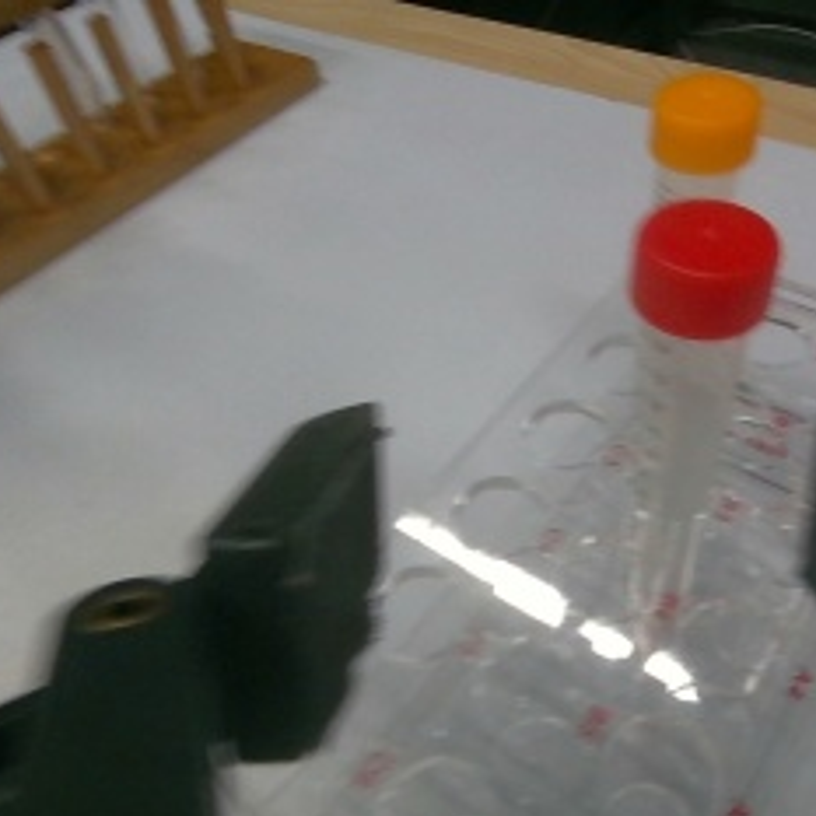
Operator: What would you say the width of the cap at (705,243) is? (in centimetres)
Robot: Something like 1.9 centimetres.
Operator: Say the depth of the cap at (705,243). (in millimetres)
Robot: Approximately 105 millimetres.
